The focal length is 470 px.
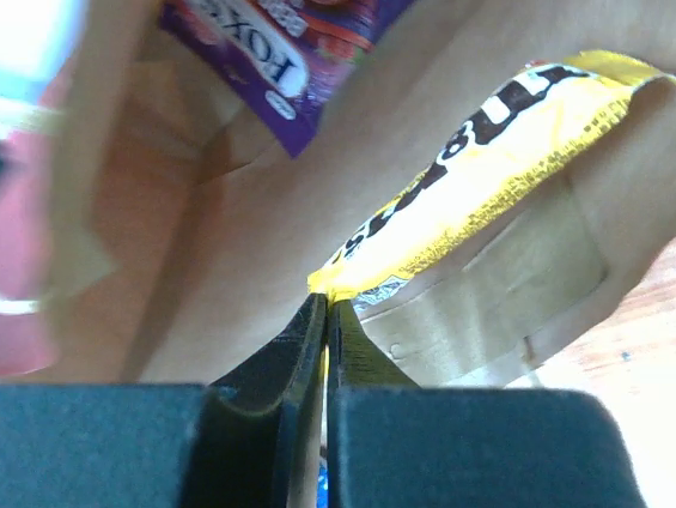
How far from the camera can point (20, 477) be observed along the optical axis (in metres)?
0.03

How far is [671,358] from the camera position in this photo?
169 mm

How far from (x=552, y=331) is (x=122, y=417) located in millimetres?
201

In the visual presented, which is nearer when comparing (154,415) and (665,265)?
(154,415)

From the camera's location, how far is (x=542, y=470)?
0.03 meters

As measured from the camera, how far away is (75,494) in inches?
1.16

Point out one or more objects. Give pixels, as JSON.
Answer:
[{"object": "yellow bar", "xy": [485, 165]}, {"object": "purple candy bag", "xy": [287, 23]}]

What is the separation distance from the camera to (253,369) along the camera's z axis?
8.7 centimetres

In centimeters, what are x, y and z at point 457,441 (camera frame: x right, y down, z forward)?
(0.8, 1.2, 3.1)

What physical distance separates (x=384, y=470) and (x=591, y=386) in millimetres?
190

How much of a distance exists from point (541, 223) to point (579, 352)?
57 millimetres

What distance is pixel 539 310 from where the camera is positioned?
20.5 cm

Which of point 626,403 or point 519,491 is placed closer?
point 519,491

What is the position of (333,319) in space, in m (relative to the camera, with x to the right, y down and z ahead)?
(-0.001, 0.017, 0.122)

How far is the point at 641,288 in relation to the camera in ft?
0.58

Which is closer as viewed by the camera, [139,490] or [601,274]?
[139,490]

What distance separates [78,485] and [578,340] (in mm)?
201

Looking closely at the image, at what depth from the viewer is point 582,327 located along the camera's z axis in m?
0.19
